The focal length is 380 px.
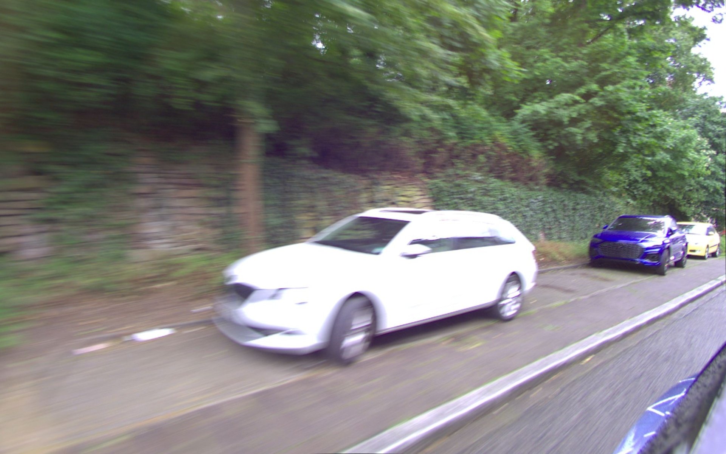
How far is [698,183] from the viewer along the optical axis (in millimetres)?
20007

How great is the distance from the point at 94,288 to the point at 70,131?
201 cm

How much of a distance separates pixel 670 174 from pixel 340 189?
19448 millimetres

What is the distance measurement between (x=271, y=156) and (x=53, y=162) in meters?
3.16

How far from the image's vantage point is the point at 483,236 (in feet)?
16.3

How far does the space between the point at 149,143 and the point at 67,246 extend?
1.70m

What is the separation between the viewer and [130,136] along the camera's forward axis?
542cm

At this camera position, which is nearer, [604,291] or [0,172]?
[0,172]

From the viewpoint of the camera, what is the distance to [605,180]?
1791 centimetres

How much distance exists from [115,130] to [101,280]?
2040 mm

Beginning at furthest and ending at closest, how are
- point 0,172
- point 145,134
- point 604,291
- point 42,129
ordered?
point 604,291, point 145,134, point 42,129, point 0,172

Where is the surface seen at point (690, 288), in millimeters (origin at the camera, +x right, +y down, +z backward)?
(7235, 1373, -8178)

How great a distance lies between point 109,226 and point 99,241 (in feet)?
0.76

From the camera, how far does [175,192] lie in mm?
5874

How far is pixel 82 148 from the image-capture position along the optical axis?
4948 mm

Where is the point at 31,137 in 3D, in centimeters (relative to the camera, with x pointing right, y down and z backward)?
(-403, -101, -463)

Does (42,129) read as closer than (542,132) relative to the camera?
Yes

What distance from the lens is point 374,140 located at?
873 centimetres

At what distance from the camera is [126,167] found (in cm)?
540

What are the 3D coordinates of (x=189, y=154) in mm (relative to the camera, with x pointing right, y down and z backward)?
(-2663, -1044, -5935)

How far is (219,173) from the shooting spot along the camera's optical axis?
20.6ft

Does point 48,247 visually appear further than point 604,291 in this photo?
No

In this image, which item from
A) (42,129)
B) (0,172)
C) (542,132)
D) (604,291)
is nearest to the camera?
(0,172)
